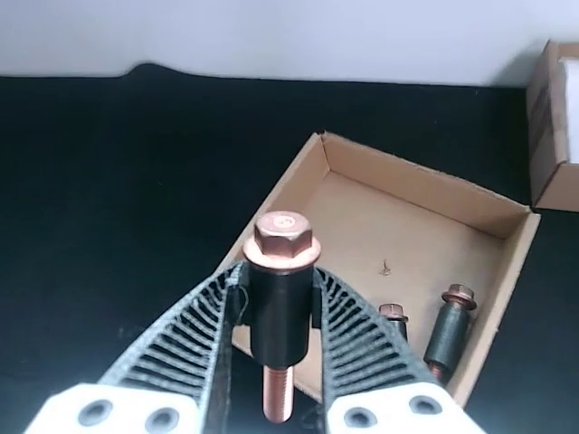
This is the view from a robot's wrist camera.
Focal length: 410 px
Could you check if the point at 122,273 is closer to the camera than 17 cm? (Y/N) N
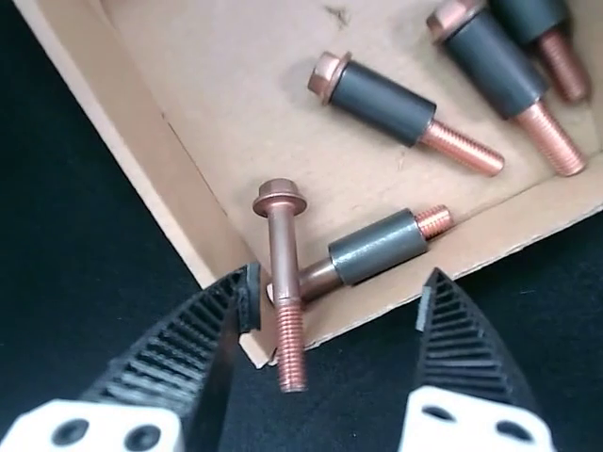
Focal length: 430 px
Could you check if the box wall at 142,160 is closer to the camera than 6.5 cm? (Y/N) N
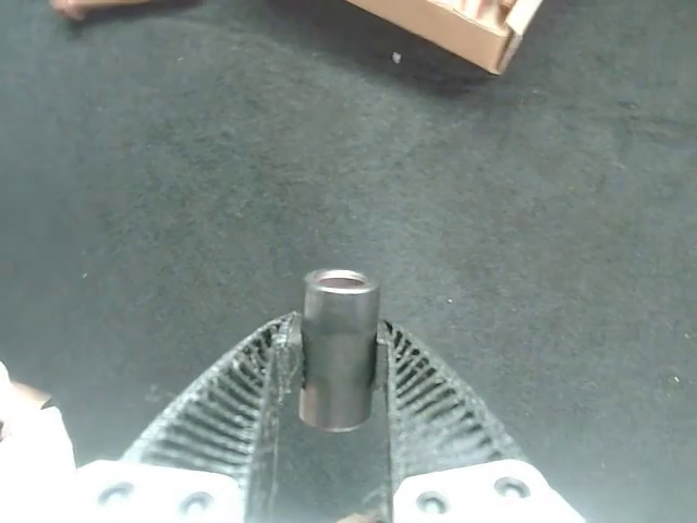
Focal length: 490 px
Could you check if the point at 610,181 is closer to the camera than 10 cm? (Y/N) N
